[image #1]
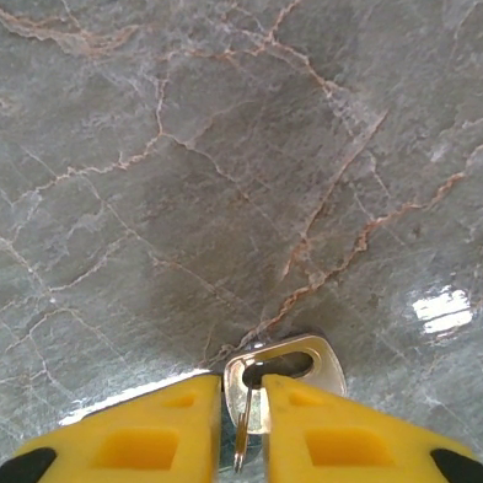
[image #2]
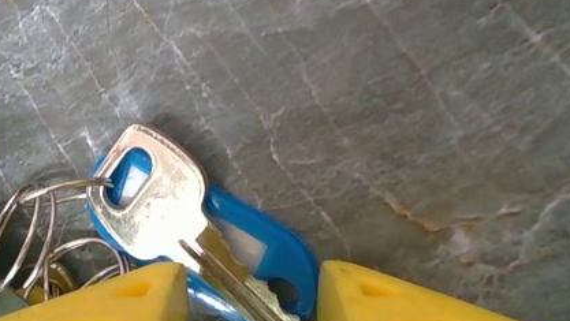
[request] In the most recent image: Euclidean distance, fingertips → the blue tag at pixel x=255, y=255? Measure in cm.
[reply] 0.5
